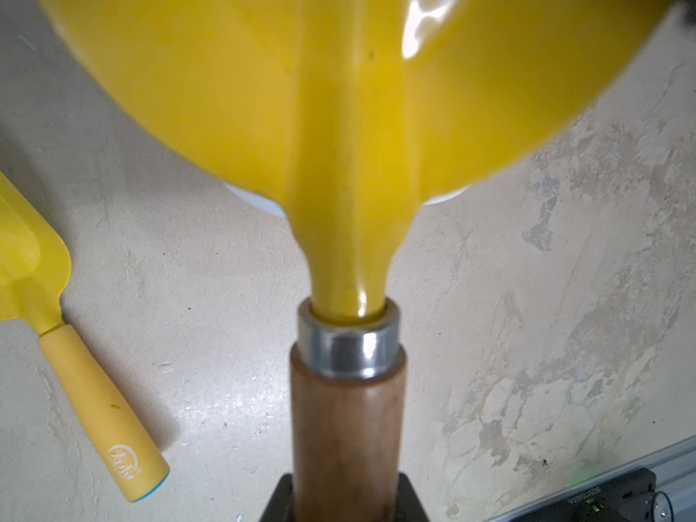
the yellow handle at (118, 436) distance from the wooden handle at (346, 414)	18.8 cm
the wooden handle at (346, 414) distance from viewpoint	5.9 cm
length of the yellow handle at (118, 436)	9.8 cm
